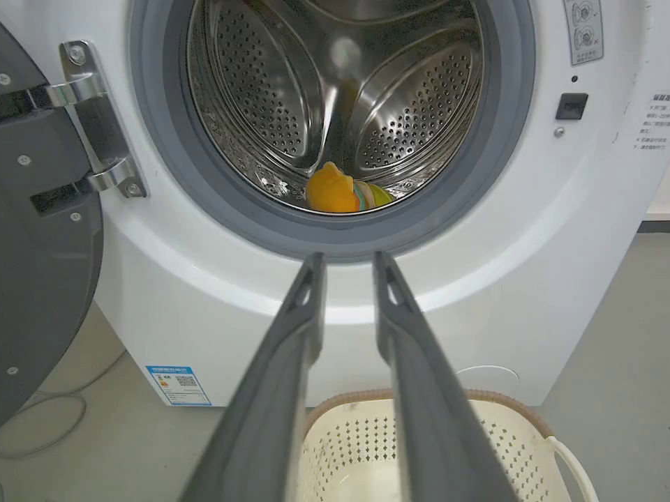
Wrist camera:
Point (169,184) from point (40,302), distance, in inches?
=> 6.0in
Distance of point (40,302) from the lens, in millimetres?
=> 310mm
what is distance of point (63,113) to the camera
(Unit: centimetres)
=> 27.8cm
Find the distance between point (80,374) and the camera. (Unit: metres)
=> 0.685m
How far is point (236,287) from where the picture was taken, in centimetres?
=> 42.5cm
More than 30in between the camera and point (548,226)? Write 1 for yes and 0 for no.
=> 0
